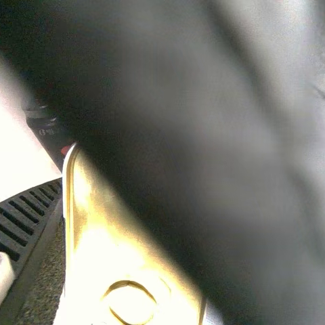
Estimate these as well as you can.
From where this photo was taken, how far away is the gold tin seen at (x=103, y=230) (m)?
=> 0.099
Determine the distance from the gold tin seen at (x=103, y=230) to the point at (x=93, y=256). Use m.
=> 0.010
In this picture, how far from the camera is the point at (x=79, y=239) (m)?
=> 0.097
the camera and the point at (x=97, y=227) less than 0.2 metres apart? Yes or no?
=> Yes.
